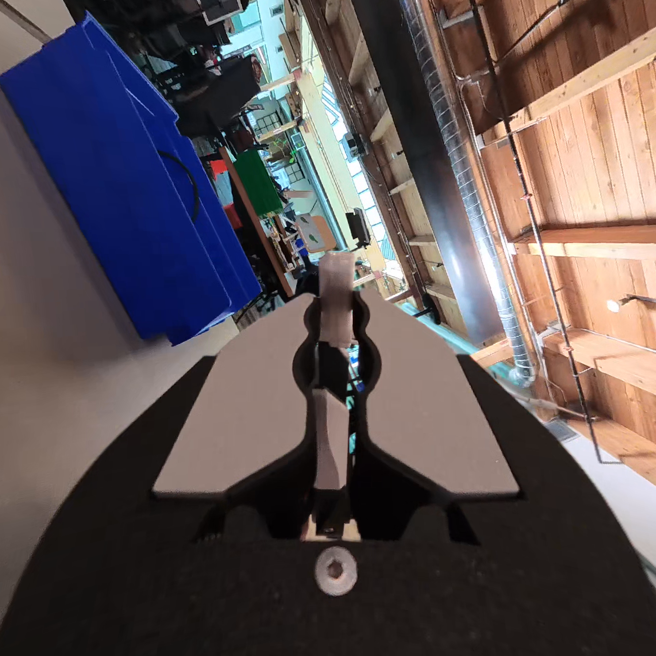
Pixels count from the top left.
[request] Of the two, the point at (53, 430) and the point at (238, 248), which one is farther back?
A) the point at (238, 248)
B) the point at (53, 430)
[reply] A) the point at (238, 248)
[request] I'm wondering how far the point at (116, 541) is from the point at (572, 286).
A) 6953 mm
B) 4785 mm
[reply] B) 4785 mm
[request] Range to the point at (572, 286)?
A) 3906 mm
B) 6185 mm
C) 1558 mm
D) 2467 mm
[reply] A) 3906 mm
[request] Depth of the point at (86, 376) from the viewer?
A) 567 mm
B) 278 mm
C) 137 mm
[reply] B) 278 mm
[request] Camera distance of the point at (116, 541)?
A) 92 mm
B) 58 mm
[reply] B) 58 mm
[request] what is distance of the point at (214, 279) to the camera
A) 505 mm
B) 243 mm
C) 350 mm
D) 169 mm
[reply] C) 350 mm
